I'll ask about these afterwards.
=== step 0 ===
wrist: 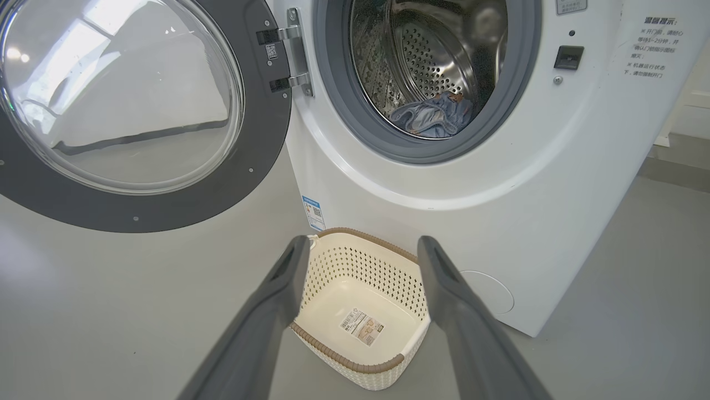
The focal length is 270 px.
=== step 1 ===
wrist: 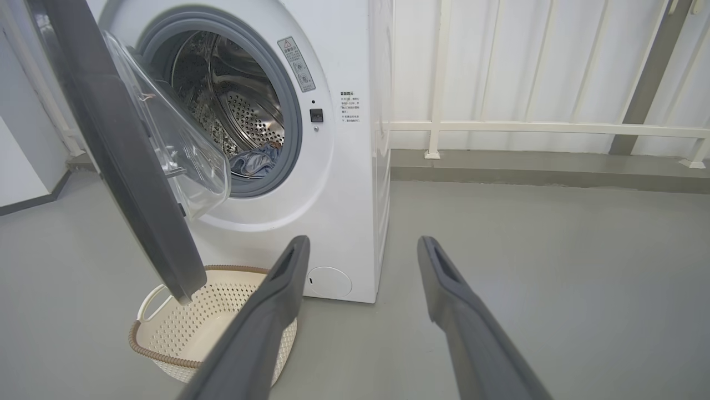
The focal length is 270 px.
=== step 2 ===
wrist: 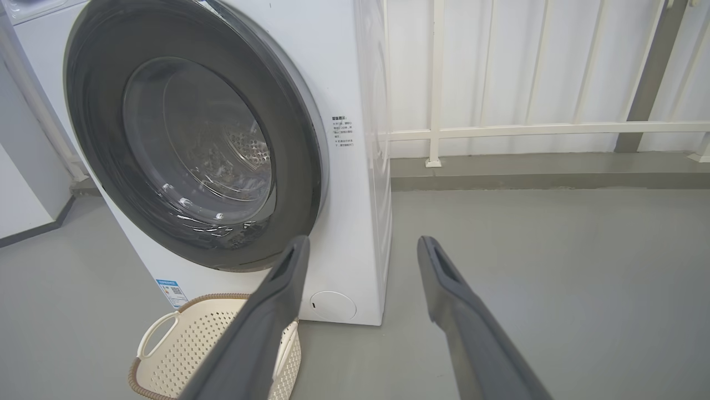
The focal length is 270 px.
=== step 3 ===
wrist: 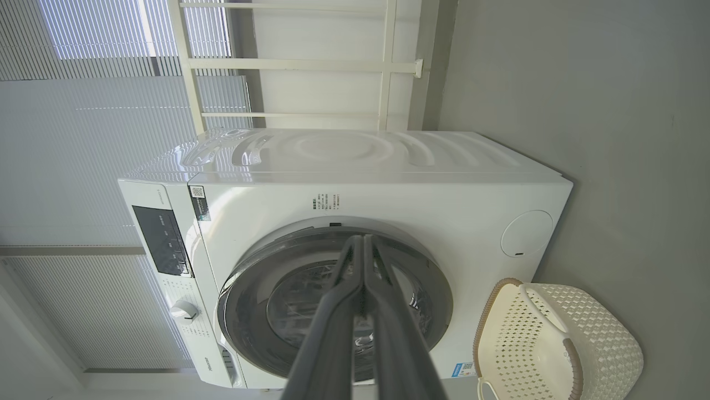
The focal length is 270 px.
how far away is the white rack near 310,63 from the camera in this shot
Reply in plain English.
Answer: Close to 1.025 m.
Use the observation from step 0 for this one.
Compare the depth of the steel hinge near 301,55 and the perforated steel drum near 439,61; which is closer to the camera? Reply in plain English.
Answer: The steel hinge is in front.
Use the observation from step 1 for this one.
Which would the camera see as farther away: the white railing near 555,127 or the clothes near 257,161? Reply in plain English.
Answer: The white railing, I'd say.
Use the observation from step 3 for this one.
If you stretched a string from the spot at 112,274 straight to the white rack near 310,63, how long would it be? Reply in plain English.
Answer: It comes to 1.622 m.
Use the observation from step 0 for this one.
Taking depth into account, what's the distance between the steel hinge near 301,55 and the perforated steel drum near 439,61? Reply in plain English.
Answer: 0.354 m or so.
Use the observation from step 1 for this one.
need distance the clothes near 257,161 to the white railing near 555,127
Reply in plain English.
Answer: approx 1.128 m
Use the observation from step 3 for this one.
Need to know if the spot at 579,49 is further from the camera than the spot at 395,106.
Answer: no
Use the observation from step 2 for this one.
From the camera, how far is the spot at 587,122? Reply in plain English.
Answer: Somewhere near 1.033 m.
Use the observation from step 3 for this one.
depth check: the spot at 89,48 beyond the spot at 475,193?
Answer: yes
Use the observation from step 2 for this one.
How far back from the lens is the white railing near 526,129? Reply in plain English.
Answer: About 1.046 m from the camera.
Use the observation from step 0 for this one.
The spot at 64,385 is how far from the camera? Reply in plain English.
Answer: That's 0.468 m.
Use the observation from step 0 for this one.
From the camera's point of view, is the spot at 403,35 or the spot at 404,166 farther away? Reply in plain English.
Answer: Looks like the spot at 403,35.
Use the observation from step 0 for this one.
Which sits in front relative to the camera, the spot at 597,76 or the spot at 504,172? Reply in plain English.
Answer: The spot at 597,76, I think.
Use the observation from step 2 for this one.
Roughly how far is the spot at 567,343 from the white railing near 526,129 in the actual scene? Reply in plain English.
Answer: Just about 0.805 m.
